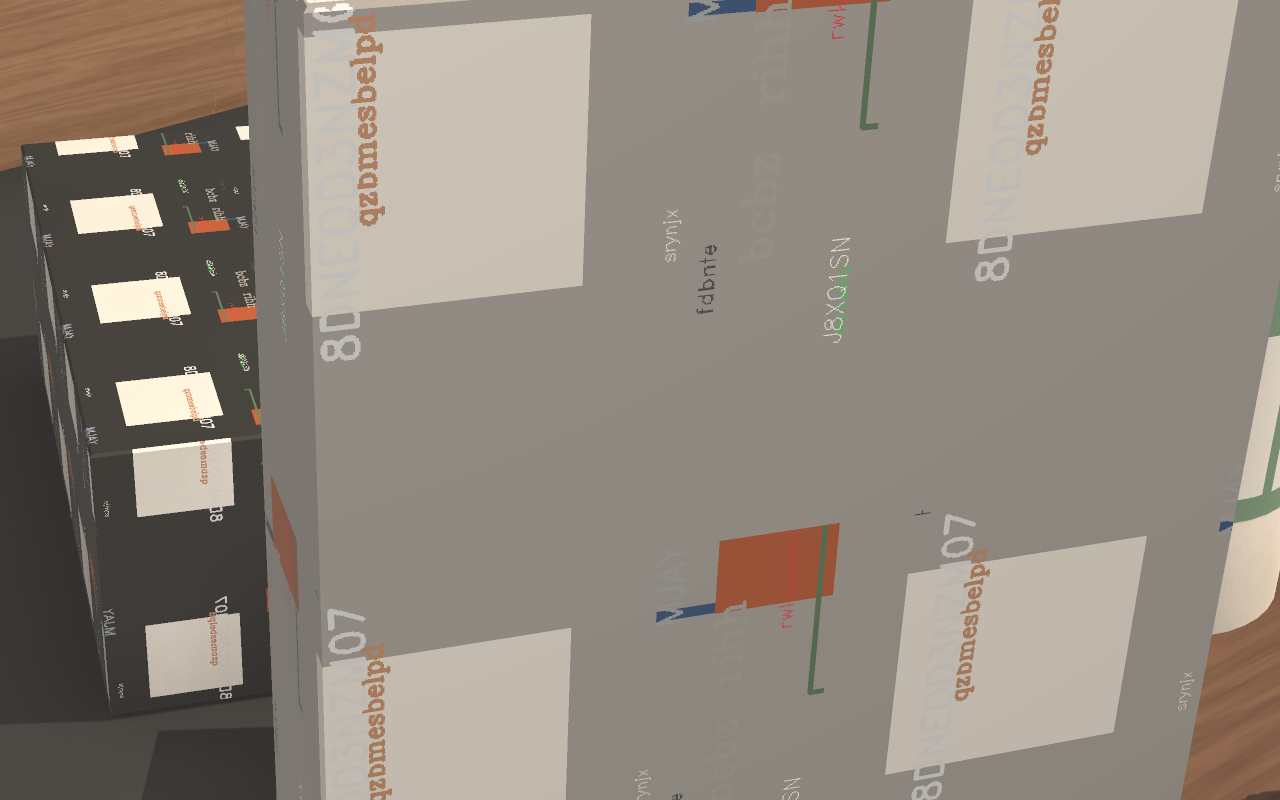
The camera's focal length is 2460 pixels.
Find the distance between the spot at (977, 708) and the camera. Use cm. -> 51.4 cm
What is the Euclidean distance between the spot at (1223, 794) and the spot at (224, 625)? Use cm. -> 27.9 cm
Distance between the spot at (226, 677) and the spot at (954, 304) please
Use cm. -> 30.3 cm
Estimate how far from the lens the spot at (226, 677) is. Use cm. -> 68.8 cm
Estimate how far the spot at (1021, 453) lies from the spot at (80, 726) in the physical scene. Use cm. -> 31.4 cm
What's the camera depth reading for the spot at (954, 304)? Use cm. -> 46.0 cm
